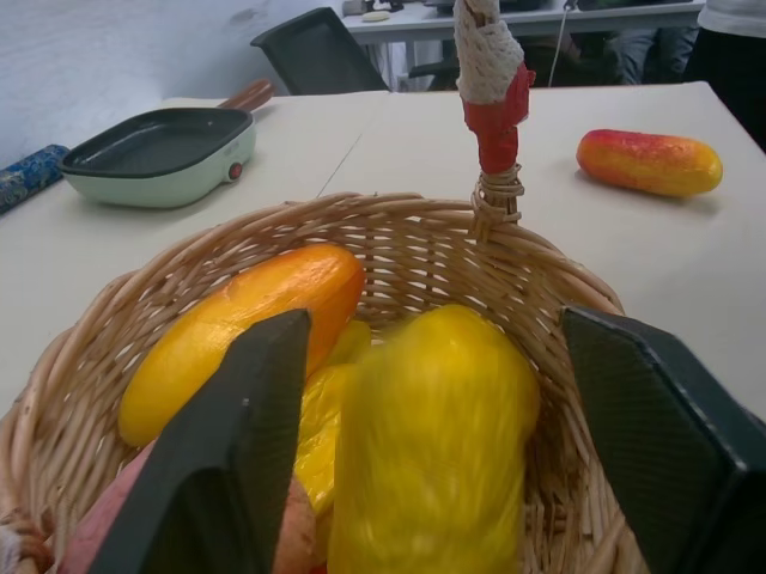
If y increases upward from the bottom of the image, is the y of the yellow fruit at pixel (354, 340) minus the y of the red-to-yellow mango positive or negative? negative
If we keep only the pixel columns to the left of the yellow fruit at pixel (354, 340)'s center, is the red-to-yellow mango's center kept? no
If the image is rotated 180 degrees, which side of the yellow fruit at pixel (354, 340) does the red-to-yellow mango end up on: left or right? left
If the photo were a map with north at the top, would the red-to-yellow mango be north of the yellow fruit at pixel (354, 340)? yes
